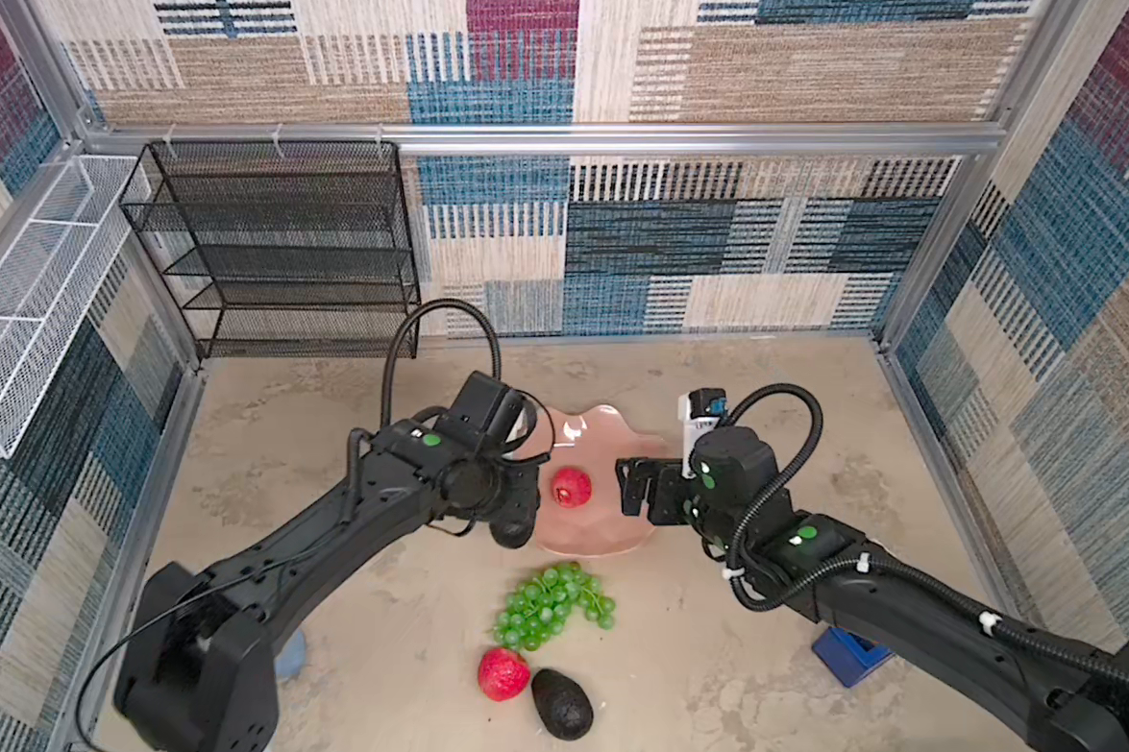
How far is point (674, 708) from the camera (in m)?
0.85
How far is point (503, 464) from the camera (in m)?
0.74
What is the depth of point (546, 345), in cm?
125.9
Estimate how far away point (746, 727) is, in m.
0.84
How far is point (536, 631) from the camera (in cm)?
88.5
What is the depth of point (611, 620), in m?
0.92
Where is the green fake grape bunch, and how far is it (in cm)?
(540, 605), 89.0 cm
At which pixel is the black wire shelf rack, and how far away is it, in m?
(263, 257), 1.141 m
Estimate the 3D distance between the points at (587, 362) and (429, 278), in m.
0.29
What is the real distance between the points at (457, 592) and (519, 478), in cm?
25.4
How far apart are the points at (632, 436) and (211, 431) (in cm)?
64.0
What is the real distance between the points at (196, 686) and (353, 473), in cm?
17.9
